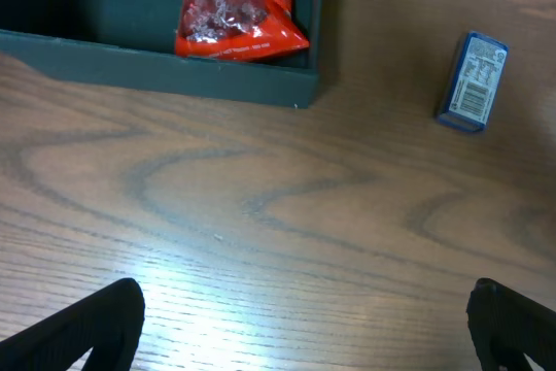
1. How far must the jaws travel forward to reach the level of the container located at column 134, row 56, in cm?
14.1
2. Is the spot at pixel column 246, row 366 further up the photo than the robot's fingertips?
no
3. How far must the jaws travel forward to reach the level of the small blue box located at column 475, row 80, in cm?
21.7
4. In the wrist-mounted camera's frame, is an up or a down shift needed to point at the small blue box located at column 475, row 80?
up
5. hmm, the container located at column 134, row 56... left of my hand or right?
left
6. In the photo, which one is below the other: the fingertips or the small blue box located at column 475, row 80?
the fingertips
